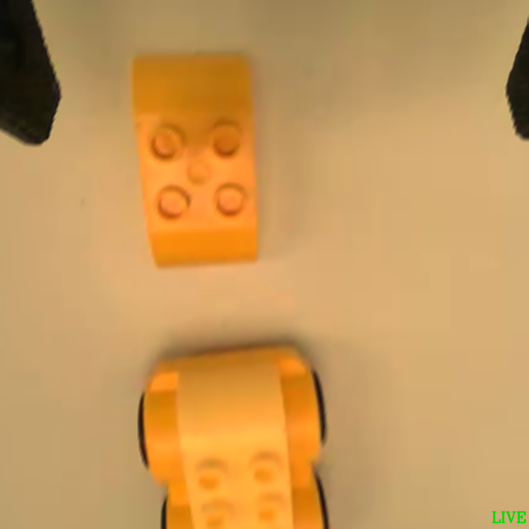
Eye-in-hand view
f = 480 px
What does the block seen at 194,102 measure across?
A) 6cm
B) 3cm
B
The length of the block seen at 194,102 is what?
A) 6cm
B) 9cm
A
